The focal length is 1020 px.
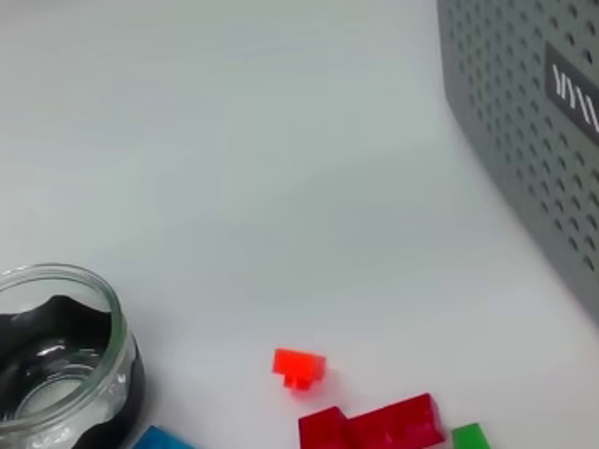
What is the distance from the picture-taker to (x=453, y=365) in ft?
1.28

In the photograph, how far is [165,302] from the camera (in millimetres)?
434

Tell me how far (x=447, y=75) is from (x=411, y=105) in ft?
0.12

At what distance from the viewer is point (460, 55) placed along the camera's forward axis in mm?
432

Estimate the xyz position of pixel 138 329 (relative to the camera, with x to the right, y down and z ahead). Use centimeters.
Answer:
(-6.7, 4.4, 42.6)

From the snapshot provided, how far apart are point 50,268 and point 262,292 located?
0.293 feet

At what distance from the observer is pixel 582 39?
12.37 inches

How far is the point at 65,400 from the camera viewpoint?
0.35 m

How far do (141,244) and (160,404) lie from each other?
88 mm

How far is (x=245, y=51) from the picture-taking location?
0.55 meters

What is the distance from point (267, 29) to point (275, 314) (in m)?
0.20

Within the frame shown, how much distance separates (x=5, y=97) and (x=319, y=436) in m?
0.29

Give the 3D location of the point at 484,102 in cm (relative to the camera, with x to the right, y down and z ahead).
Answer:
(7.4, -4.9, 41.7)

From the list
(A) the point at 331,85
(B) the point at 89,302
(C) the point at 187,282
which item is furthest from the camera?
(A) the point at 331,85

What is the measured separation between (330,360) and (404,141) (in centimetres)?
12.6

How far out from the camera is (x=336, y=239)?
17.45 inches

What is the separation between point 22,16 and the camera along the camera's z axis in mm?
611

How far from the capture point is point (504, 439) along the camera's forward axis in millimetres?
368

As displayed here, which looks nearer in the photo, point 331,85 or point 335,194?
point 335,194

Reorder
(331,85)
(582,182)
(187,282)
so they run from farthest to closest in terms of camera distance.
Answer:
1. (331,85)
2. (187,282)
3. (582,182)

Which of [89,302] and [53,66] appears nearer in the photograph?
[89,302]

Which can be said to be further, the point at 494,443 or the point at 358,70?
the point at 358,70

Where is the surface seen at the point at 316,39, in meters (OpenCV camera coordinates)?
(0.009, -0.099, 0.546)
